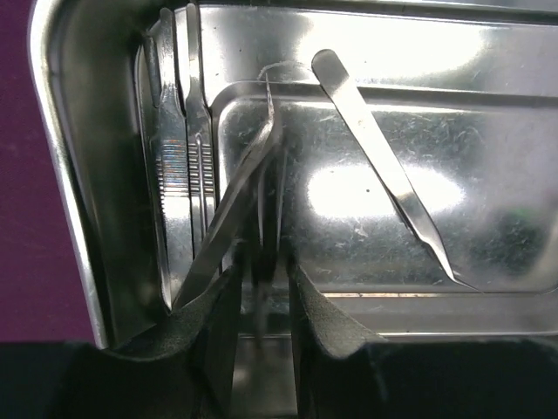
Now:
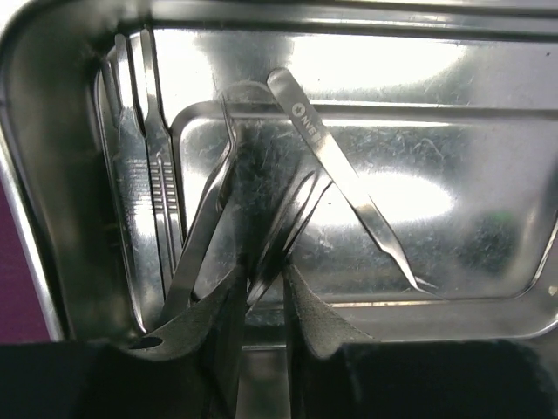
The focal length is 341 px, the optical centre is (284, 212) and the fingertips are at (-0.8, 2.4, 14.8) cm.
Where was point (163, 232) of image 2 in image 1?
[198, 216]
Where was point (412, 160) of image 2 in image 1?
[455, 148]
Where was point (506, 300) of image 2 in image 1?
[537, 295]
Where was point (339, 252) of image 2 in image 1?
[374, 241]
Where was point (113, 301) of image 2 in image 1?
[144, 285]
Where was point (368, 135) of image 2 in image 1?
[412, 122]
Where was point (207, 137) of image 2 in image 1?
[247, 119]
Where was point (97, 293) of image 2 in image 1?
[130, 276]
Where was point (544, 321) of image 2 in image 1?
out of view
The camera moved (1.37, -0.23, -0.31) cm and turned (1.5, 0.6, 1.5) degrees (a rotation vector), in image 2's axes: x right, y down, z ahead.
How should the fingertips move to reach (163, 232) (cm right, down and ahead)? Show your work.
In image 1: (198, 216)
Lens distortion: small
With the camera's turn undone = (198, 216) rotated by (-1.5, -0.6, -1.5) degrees = (194, 227)
Shift in x = 194 − 163 = 31 px
Pixels from centre = 194 − 284 = -90 px
Depth = (focal length × move right − pixels from centre × move ahead) ÷ shift = (341 × 1.37 − (-90) × (-0.31)) ÷ 31 = (467.17 − 27.9) ÷ 31 = 439.27 ÷ 31 = 14.2 cm
Right of the camera = (x − centre x) × depth ÷ focal length = (163 − 284) × 14.2 ÷ 341 = -5.0 cm
Down from the camera = (y − centre y) × depth ÷ focal length = (232 − 212) × 14.2 ÷ 341 = 0.8 cm
Offset = (right, down, depth) − fingertips = (-5.0, 0.8, 14.2) − (-0.8, 2.4, 14.8) = (-4.2, -1.6, -0.6) cm
Is that point where the fingertips would close? maybe
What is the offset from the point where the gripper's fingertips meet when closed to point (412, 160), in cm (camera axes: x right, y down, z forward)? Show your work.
In image 1: (455, 148)
Lens distortion: small
With the camera's turn undone = (455, 148) rotated by (-1.5, -0.6, -1.5) degrees = (448, 153)
Shift in x = 448 − 412 = 36 px
Pixels from centre = 448 − 284 = 164 px
Depth = (focal length × move right − pixels from centre × move ahead) ÷ shift = (341 × 1.37 − 164 × (-0.31)) ÷ 36 = (467.17 − (-50.84)) ÷ 36 = 518.01 ÷ 36 = 14.4 cm
Right of the camera = (x − centre x) × depth ÷ focal length = (412 − 284) × 14.4 ÷ 341 = 5.4 cm
Down from the camera = (y − centre y) × depth ÷ focal length = (160 − 212) × 14.4 ÷ 341 = -2.2 cm
Offset = (right, down, depth) − fingertips = (5.4, -2.2, 14.4) − (-0.8, 2.4, 14.8) = (6.2, -4.6, -0.4) cm
Is that point where the fingertips would close? no
